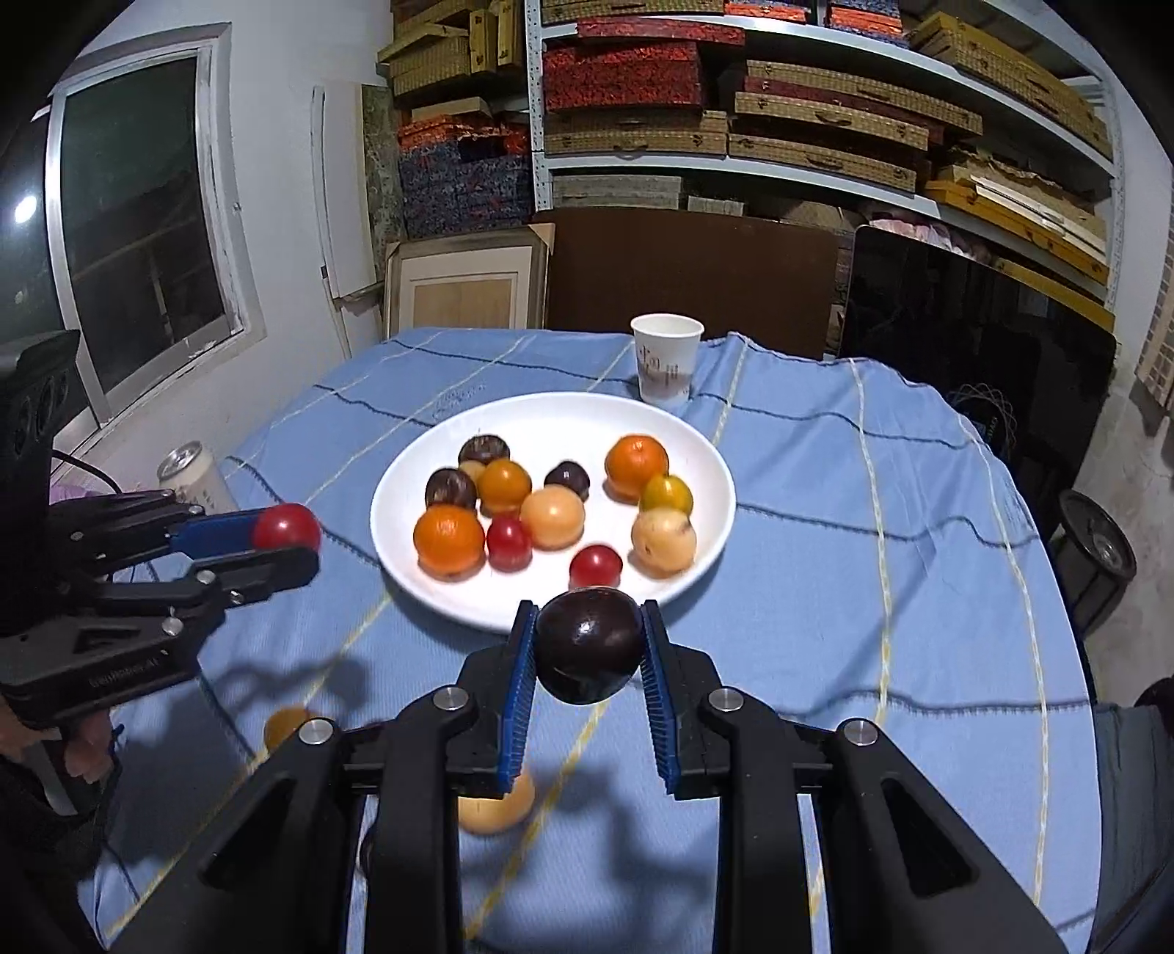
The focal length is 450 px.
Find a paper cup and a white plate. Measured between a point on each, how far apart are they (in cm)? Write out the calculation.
Paper cup: at (666, 339), depth ≈ 40.3 cm
White plate: at (544, 428), depth ≈ 39.8 cm
Offset in the image plane ≈ 14.3 cm
Depth offset = 40.3 − 39.8 = 0.5 cm
Distance = √(offset in the image plane² + depth offset²) = √(14.3² + 0.5²) = 14.3 cm
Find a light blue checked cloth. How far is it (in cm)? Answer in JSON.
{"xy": [882, 581], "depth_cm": 26.6}
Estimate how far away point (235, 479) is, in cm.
38.4
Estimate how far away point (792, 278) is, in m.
1.032
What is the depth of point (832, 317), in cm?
106.1
